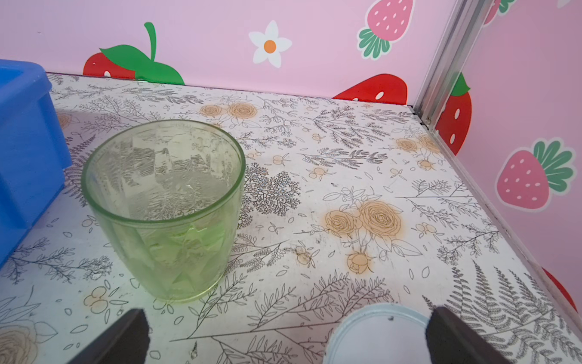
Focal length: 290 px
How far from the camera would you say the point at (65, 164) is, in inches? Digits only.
9.7
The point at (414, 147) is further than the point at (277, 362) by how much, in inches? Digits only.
7.6
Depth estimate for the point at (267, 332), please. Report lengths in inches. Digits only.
7.7
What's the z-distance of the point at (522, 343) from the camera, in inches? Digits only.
8.4
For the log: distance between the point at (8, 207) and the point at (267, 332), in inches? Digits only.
7.4
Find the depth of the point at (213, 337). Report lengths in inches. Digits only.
7.4
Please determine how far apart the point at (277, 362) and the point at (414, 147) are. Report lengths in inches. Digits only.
11.6
